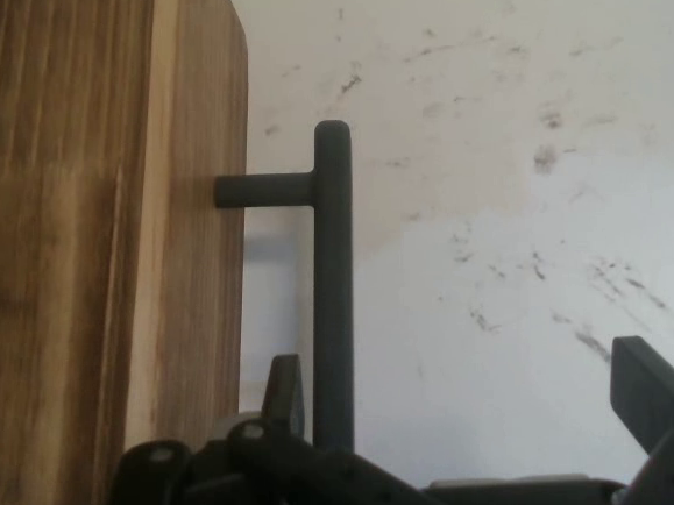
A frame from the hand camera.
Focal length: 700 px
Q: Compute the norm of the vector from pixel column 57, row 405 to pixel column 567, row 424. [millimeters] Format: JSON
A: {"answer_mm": 214}
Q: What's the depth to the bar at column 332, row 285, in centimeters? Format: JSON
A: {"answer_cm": 26.9}
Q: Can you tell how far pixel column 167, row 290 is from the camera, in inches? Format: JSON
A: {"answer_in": 8.8}
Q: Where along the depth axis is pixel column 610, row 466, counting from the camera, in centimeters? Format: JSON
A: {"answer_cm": 30.5}
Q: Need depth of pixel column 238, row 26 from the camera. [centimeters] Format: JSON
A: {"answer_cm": 35.2}
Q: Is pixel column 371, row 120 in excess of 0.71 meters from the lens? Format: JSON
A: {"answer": false}
